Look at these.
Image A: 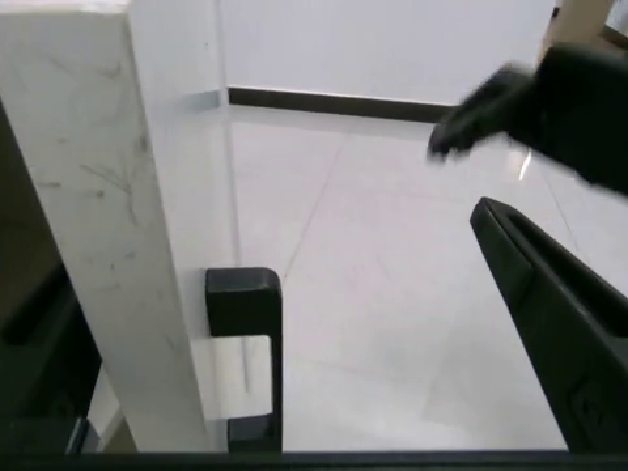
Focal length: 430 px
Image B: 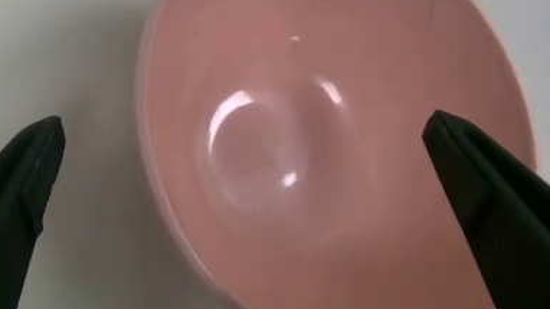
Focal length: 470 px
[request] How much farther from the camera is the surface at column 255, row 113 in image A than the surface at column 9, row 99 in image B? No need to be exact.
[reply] 1.3 m
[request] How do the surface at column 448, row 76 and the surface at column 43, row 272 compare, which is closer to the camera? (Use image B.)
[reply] The surface at column 43, row 272
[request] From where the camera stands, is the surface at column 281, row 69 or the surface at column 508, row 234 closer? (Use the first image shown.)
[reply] The surface at column 508, row 234
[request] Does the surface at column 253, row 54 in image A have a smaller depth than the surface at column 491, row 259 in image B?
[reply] No
